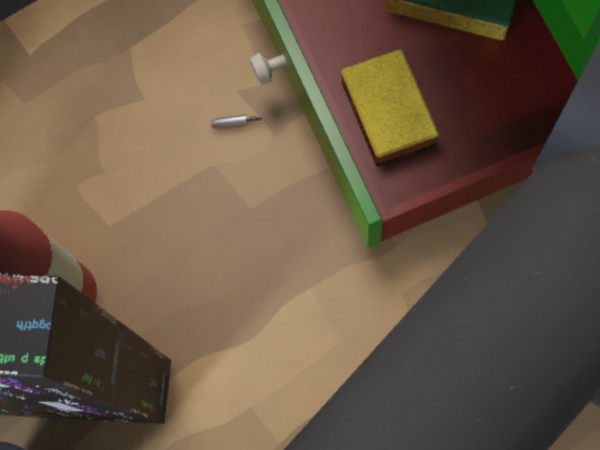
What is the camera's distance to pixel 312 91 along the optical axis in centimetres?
72.5

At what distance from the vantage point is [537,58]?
793 mm

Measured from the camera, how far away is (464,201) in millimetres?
745

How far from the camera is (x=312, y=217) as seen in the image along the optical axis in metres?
0.779

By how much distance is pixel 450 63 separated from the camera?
2.614 ft

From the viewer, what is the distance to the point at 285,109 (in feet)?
2.666
